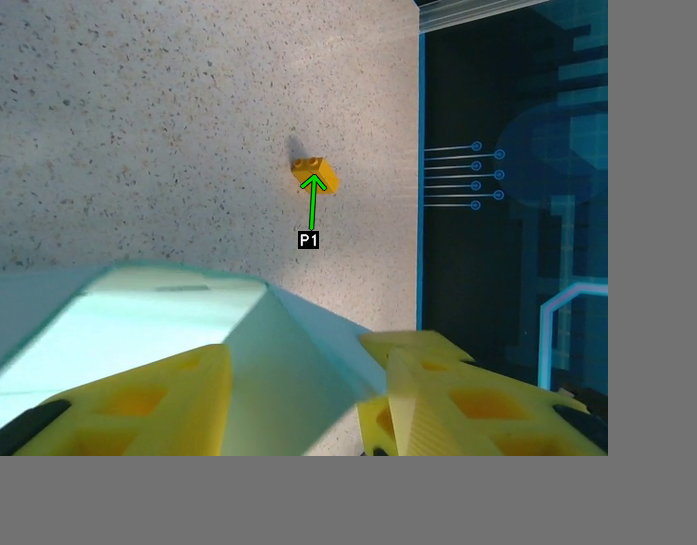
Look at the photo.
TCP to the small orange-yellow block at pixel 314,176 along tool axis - 26.8cm
